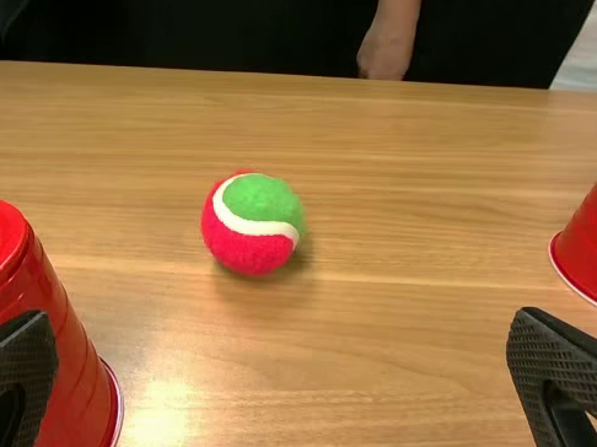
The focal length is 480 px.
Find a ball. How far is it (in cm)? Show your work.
Pixel: (252, 216)
Endpoints: (203, 210), (302, 237)
Span in pixels = √((302 - 203)² + (237 - 210)²) = 103 px
True span ≈ 6.3 cm
Depth = focal length · true span / span in pixels = 480 · 6.3 / 103 = 29.4 cm
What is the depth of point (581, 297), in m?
0.308
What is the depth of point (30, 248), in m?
0.171
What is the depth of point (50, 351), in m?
0.080
